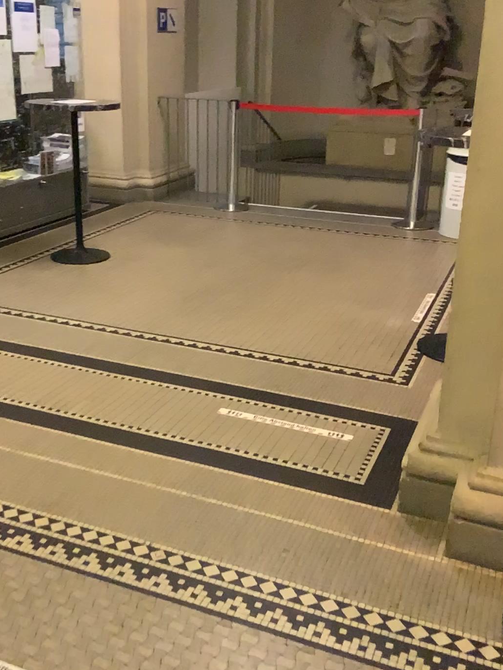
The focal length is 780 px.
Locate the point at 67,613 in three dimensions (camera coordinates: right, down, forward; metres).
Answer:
(-0.51, 0.77, 2.20)

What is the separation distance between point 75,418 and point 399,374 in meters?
1.52

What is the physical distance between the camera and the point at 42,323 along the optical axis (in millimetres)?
4316

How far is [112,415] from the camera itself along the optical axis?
3324 millimetres

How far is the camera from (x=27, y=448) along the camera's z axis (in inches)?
120

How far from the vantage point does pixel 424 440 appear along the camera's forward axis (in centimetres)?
274

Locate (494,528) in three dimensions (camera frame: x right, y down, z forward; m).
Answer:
(0.73, 0.58, 2.43)

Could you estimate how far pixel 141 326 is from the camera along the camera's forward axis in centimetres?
431

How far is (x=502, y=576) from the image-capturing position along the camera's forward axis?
95.0 inches

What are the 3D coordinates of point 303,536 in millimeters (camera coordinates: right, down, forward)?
(166, 647, 2575)

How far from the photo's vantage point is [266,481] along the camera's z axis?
2.88m

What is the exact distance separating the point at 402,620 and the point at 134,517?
0.93 m

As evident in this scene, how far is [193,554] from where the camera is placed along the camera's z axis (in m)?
2.46

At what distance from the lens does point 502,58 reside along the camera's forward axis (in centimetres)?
224
